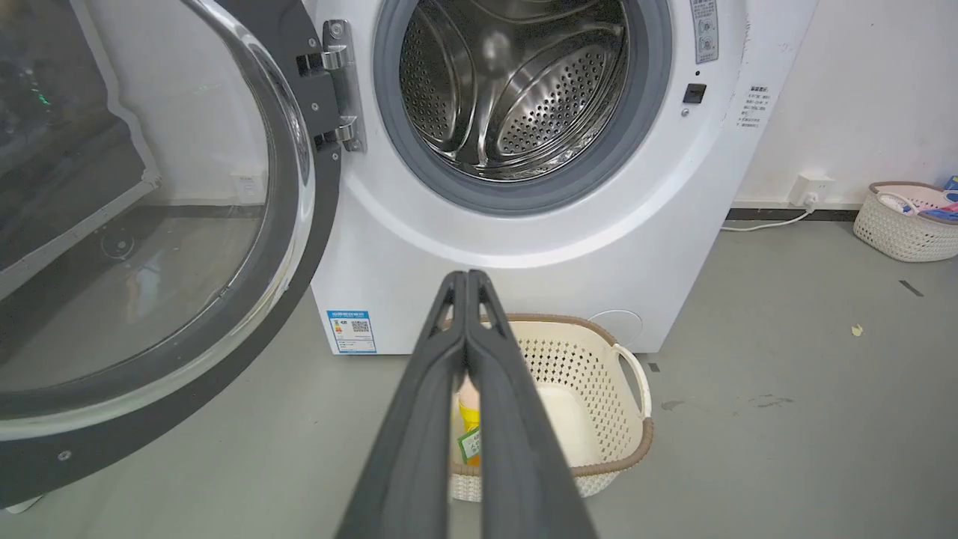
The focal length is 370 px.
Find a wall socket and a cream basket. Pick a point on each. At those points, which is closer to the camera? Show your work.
Wall socket: at (813, 182), depth ≈ 103.8 cm
Cream basket: at (603, 429), depth ≈ 54.7 cm
Compare the depths: 54.7 < 103.8
Closer to the camera: cream basket
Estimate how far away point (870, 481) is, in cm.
51.9
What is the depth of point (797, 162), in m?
1.032
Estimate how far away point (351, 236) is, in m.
0.514
